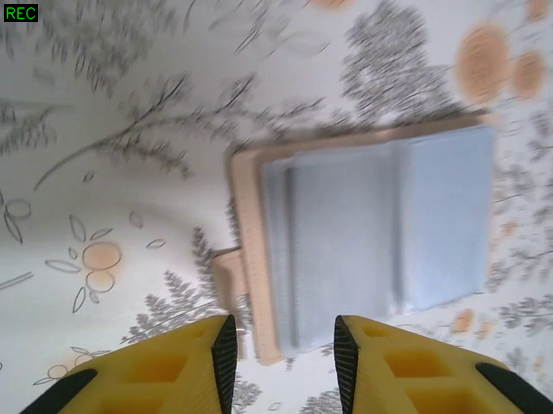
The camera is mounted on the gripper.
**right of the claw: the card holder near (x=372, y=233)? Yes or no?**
yes

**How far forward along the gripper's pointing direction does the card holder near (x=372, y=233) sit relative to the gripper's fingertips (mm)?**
Along the gripper's pointing direction, the card holder near (x=372, y=233) lies ahead of the fingertips by 84 mm.

